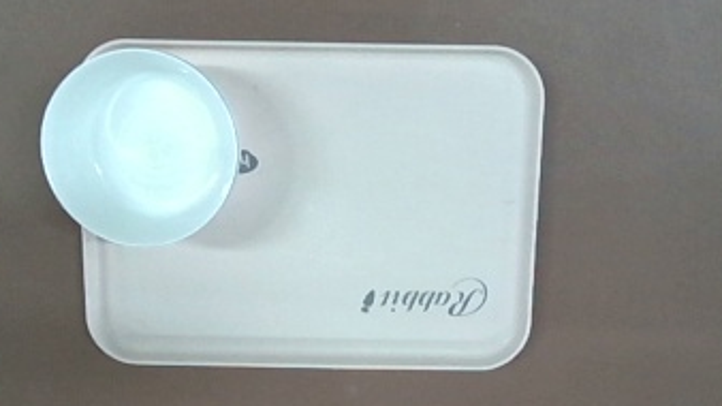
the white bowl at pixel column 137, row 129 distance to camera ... 53.7 cm
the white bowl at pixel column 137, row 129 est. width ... 11.9 cm
